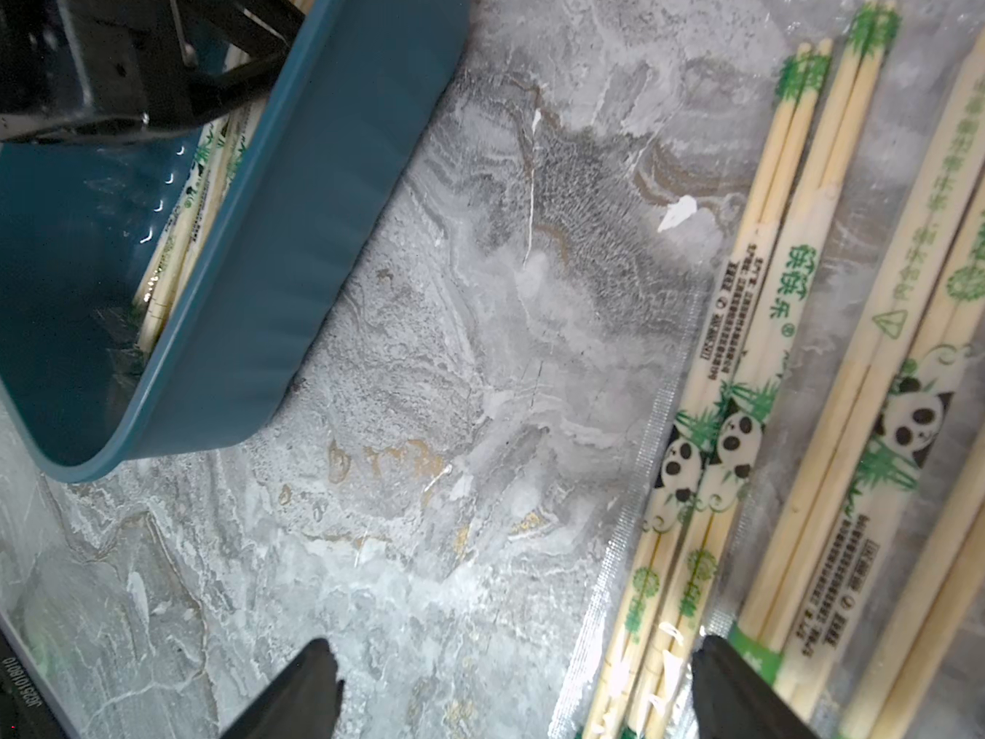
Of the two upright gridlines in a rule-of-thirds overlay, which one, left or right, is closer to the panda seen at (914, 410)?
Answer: right
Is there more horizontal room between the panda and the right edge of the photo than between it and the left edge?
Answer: no
